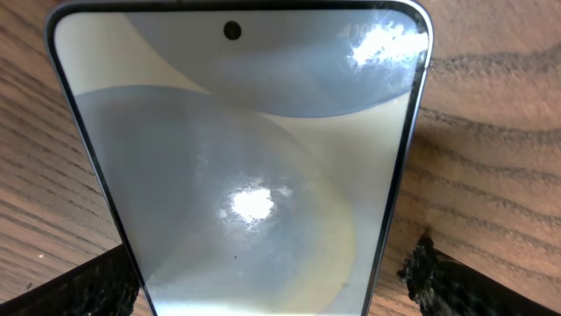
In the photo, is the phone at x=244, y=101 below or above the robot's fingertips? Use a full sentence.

In the photo, the phone at x=244, y=101 is above the robot's fingertips.

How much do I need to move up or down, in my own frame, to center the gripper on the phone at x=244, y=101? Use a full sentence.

Seen from the wrist camera, the phone at x=244, y=101 sits off the gripper axis vertically, at 5.5 cm up.

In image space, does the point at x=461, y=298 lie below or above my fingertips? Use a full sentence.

The point at x=461, y=298 appears below the fingertips in the shot.

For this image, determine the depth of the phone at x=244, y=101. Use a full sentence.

The phone at x=244, y=101 lies at roughly 6.5 cm from the camera.

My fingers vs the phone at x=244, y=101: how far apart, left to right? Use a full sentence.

Taken left-right from the claw, the phone at x=244, y=101 is located 0.7 cm to the left.

